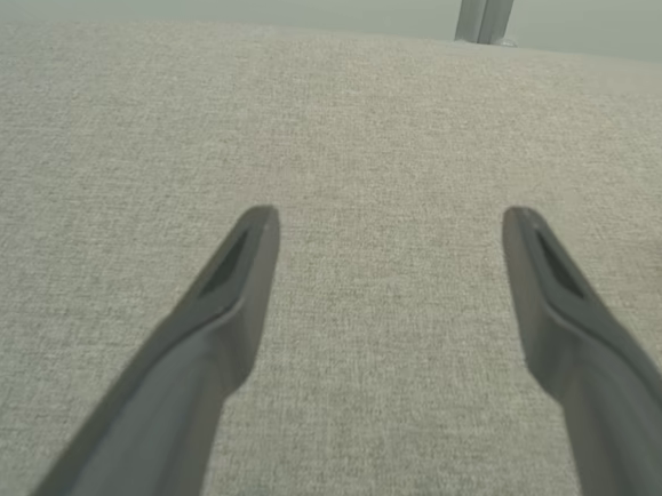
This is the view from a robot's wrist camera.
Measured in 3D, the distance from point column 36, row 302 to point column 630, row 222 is 9.6 in.
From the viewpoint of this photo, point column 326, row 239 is 8.9 in away.
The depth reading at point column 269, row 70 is 13.1 in.
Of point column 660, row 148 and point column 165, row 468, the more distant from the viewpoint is point column 660, row 148.
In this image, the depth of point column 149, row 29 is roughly 14.9 in.
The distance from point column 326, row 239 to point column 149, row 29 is 9.7 in.
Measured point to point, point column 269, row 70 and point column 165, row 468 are 11.7 in apart.
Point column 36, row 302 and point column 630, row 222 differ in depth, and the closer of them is point column 36, row 302.
